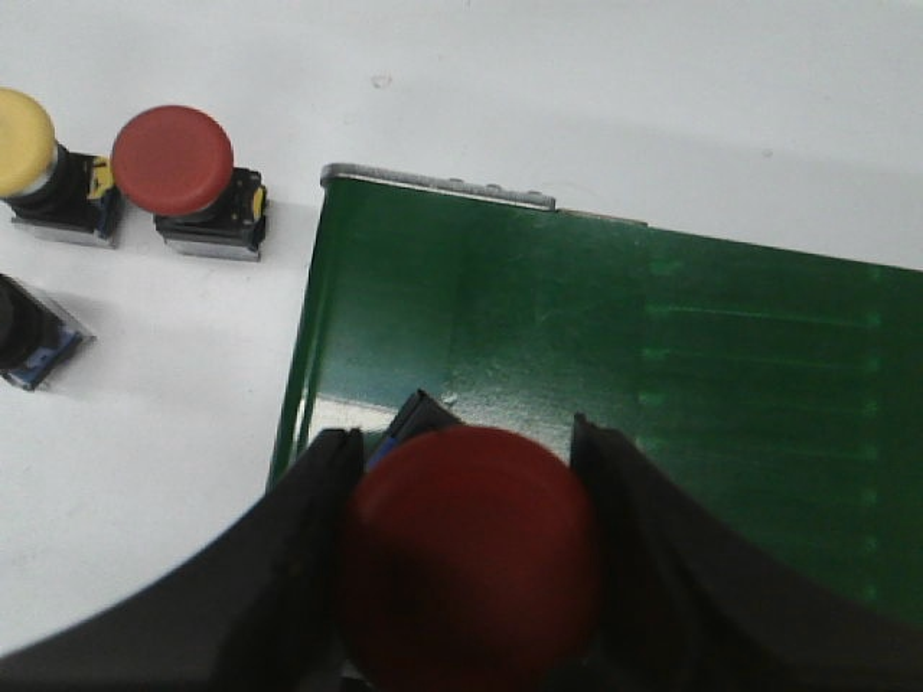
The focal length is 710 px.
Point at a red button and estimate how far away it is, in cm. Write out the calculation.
Position in the image: (170, 152)
Opposite edges: (113, 160), (232, 160)
Apparent size = 232 − 113 = 119 px
Actual size ≈ 3.7 cm
Depth = focal length × actual size / apparent size = 710 × 3.7 / 119 = 22.1 cm
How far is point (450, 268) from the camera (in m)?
0.238
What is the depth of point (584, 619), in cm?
10.0
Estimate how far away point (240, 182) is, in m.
0.269
